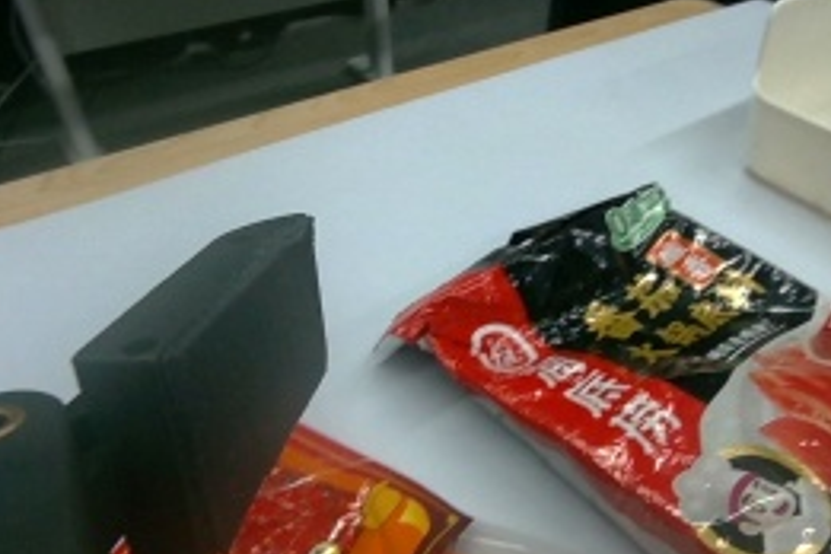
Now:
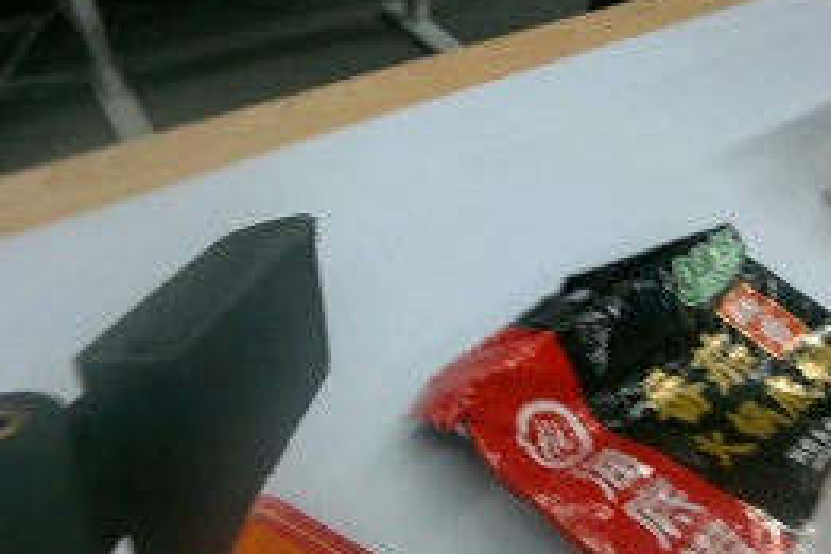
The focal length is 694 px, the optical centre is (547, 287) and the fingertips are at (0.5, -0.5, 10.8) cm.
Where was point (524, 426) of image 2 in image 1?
[478, 342]
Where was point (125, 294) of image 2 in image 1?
[119, 269]
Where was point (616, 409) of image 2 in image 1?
[558, 331]
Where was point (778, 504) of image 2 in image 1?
[694, 382]
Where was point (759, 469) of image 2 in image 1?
[679, 362]
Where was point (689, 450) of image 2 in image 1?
[621, 355]
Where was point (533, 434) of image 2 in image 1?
[486, 348]
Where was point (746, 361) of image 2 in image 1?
[673, 292]
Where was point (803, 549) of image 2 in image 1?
[714, 410]
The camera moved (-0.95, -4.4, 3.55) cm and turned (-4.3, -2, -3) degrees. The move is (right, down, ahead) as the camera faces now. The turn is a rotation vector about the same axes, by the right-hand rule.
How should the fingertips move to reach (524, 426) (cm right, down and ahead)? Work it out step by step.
In image 1: (478, 342)
Lens distortion: small
Corrected for the turn = (478, 342) rotated by (4.3, 2, 3) degrees = (501, 287)
Shift in y = 287 - 426 = -139 px
Pixels from centre = 287 - 287 = 0 px
Depth = (focal length × move down - pixels from centre × move ahead) / shift = (694 × (-4.4) - 0 × 3.55) / (-139) = (-3053.6 - 0) / (-139) = -3053.6 / (-139) = 22.0 cm
Right of the camera = (x - centre x) × depth / focal length = (524 - 547) × 22.0 / 694 = -0.7 cm
Down from the camera = (y - centre y) × depth / focal length = (426 - 287) × 22.0 / 694 = 4.4 cm
From the fingertips = (right, down, depth) - fingertips = (-0.7, 4.4, 22.0) - (0.5, -0.5, 10.8) = (-1.2, 4.9, 11.2) cm
Between the fingers? no
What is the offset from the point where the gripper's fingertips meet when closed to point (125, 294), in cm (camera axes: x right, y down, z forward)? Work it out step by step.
In image 1: (119, 269)
Lens distortion: small
Corrected for the turn = (119, 269) rotated by (4.3, 2, 3) degrees = (152, 196)
Shift in y = 196 - 294 = -98 px
Pixels from centre = 196 - 287 = -91 px
Depth = (focal length × move down - pixels from centre × move ahead) / shift = (694 × (-4.4) - (-91) × 3.55) / (-98) = (-3053.6 - (-323.05)) / (-98) = -2730.55 / (-98) = 27.9 cm
Right of the camera = (x - centre x) × depth / focal length = (125 - 547) × 27.9 / 694 = -17.0 cm
Down from the camera = (y - centre y) × depth / focal length = (294 - 287) × 27.9 / 694 = 0.3 cm
From the fingertips = (right, down, depth) - fingertips = (-17.0, 0.3, 27.9) - (0.5, -0.5, 10.8) = (-17.5, 0.8, 17.1) cm
Between the fingers? no
